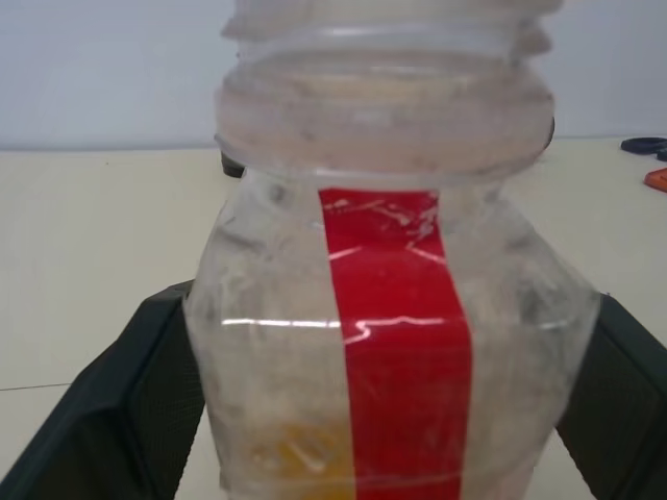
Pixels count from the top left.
<question>How far away from the viewer does the surface at [155, 330] sit, in centimetres?</question>
<answer>roughly 6.7 cm</answer>
<question>Which one's nearer, the surface at [30, 393] or the surface at [126, 365]?</question>
<answer>the surface at [126, 365]</answer>
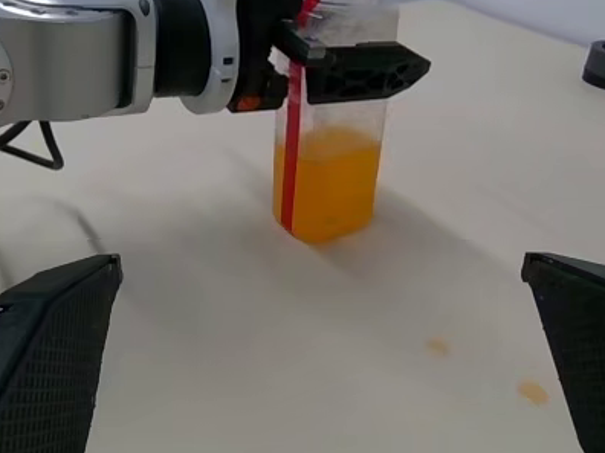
<question>How far away from the viewer does the bottle at [329, 154] sit, in centimetres?</question>
<answer>roughly 32.4 cm</answer>
<question>Which one's nearer, the surface at [190, 234] or the surface at [8, 316]?</question>
<answer>the surface at [8, 316]</answer>
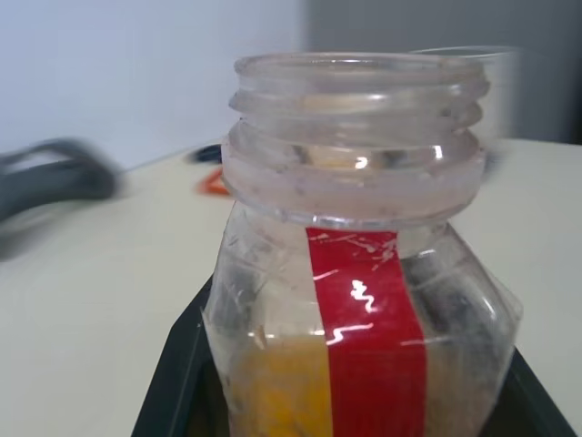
<question>How far away from the viewer does the surface at [215, 367] sit, in centimetres?</question>
<answer>roughly 6.3 cm</answer>
<question>Which one's nearer, the surface at [212, 381] or the surface at [203, 158]?</question>
<answer>the surface at [212, 381]</answer>
